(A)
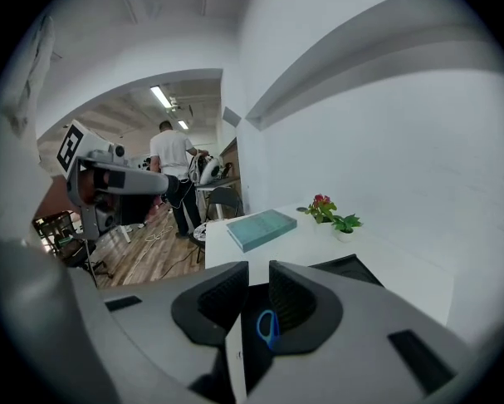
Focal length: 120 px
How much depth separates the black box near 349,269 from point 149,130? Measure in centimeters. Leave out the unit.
366

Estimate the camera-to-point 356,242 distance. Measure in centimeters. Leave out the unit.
35

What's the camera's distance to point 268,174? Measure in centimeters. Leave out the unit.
129

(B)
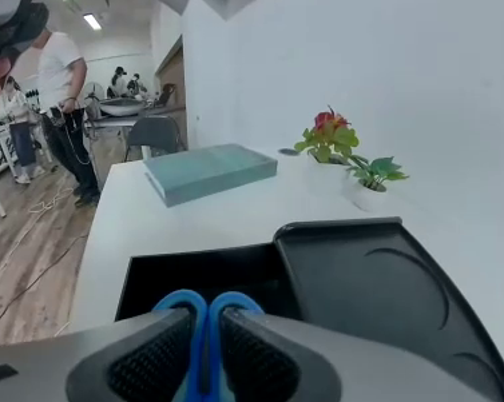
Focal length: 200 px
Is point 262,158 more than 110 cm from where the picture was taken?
no

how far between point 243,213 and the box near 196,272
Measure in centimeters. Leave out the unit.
16

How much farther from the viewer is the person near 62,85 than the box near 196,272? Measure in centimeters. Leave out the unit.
72

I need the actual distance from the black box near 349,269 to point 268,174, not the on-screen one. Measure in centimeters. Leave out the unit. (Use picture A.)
117

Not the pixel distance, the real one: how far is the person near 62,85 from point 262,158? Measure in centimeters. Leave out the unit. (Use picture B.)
152

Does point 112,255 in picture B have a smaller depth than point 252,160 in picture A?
yes

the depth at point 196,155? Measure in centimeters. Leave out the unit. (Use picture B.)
44

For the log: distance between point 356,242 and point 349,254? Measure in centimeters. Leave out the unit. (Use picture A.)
7

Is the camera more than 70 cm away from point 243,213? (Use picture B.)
no

